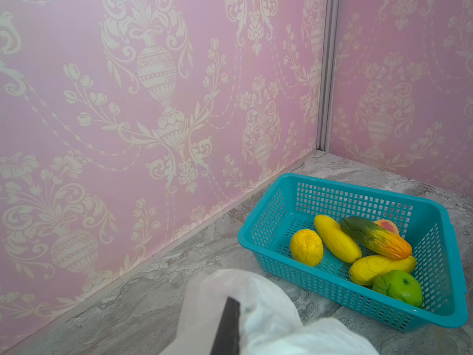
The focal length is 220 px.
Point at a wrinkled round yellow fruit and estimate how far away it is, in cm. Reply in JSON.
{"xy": [306, 245], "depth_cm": 49.0}
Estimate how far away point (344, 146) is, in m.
0.937
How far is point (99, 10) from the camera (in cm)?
39.2
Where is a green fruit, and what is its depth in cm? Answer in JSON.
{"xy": [397, 285], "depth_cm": 38.0}
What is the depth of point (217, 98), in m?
0.599
